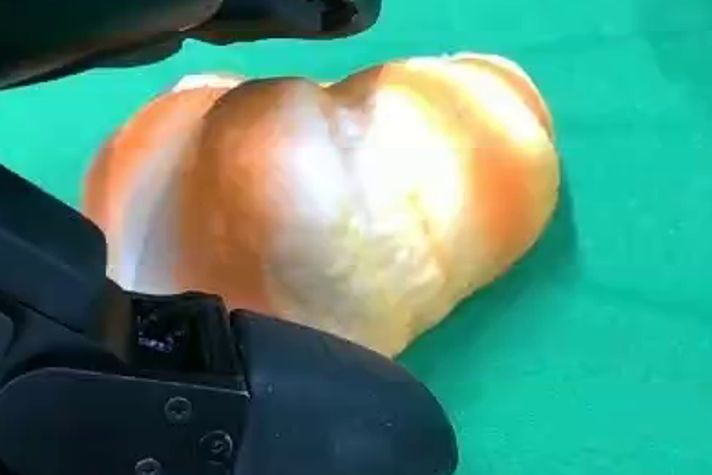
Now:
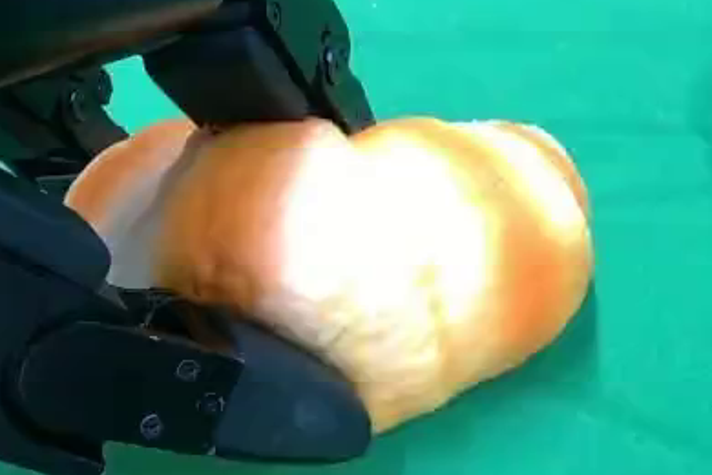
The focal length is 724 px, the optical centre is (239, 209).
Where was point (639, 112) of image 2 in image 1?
[587, 30]
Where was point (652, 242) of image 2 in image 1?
[609, 142]
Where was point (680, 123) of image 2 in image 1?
[624, 33]
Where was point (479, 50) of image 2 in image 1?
out of view
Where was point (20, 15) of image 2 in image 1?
on the gripper
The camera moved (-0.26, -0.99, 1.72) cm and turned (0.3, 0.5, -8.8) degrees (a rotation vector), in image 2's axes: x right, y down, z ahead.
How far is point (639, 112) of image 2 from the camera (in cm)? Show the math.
Match in image 1: (587, 30)
Lens distortion: small
Corrected for the turn = (587, 30) rotated by (-0.3, -0.5, 8.8) degrees = (602, 89)
Disparity in x = 602 − 639 = -37 px
Pixels from centre = 602 − 239 = 363 px
Depth = (focal length × move right − pixels from centre × move ahead) / disparity = (724 × (-0.26) − 363 × 1.72) / (-37) = (-188.24 − 624.36) / (-37) = -812.6 / (-37) = 22.0 cm
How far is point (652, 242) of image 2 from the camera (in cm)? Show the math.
Match in image 1: (609, 142)
Lens distortion: small
Corrected for the turn = (609, 142) rotated by (-0.3, -0.5, 8.8) degrees = (607, 203)
Disparity in x = 607 − 652 = -45 px
Pixels from centre = 607 − 239 = 368 px
Depth = (focal length × move right − pixels from centre × move ahead) / disparity = (724 × (-0.26) − 368 × 1.72) / (-45) = (-188.24 − 632.96) / (-45) = -821.2 / (-45) = 18.2 cm
